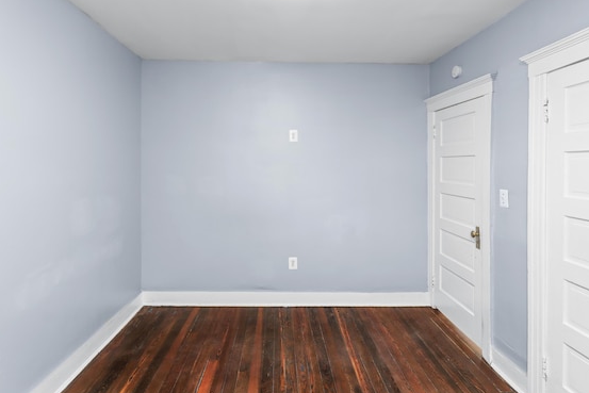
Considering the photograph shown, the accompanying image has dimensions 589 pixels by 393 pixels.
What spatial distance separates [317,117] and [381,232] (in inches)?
52.8

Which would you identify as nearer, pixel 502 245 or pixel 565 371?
pixel 565 371

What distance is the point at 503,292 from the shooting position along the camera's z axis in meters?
2.50

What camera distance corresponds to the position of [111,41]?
9.39 feet

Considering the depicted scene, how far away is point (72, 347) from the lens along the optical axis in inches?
94.6

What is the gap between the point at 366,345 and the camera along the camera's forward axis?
9.40 ft

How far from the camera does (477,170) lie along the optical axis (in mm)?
2749

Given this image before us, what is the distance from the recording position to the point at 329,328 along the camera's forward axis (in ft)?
10.3

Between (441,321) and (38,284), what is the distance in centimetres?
316

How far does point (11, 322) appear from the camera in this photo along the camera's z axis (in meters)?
1.83

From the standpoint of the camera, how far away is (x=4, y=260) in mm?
1780

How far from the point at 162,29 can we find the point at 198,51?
1.77ft

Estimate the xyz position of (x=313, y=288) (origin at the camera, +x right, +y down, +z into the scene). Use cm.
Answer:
(19, 93, 369)

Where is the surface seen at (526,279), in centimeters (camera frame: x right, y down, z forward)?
(144, 51, 226)

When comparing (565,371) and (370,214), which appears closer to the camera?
(565,371)

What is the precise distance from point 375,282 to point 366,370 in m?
1.29

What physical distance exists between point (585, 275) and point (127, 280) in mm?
3375

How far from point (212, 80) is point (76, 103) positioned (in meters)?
1.44

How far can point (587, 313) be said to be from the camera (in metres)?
1.87

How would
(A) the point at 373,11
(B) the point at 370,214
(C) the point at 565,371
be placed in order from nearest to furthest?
(C) the point at 565,371 < (A) the point at 373,11 < (B) the point at 370,214

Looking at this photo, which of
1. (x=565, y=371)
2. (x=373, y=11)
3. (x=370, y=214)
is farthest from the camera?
(x=370, y=214)

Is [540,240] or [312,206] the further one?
[312,206]

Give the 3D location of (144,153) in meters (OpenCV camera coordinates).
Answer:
(-1.50, -0.43, 3.55)
